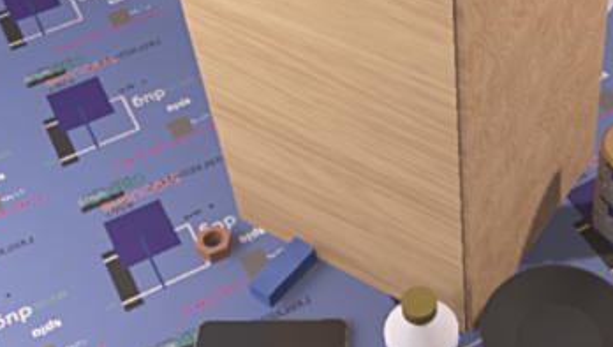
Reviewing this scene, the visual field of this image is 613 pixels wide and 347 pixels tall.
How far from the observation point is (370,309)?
1.082m

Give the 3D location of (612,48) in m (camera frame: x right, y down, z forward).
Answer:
(0.354, -0.145, 1.264)

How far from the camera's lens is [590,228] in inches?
43.56

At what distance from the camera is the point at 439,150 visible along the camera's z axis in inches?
34.13

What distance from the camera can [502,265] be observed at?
3.425 feet

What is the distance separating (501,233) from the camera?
100.1 cm

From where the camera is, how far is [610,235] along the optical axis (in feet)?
3.533

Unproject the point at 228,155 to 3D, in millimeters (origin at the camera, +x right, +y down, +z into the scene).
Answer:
(-75, -17, 1093)

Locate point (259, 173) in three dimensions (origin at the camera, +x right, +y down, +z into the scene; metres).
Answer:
(-0.044, 0.000, 1.079)

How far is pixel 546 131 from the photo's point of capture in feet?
3.272

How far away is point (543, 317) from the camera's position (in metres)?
1.044

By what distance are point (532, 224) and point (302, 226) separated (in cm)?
22.5

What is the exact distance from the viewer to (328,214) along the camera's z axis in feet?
3.449
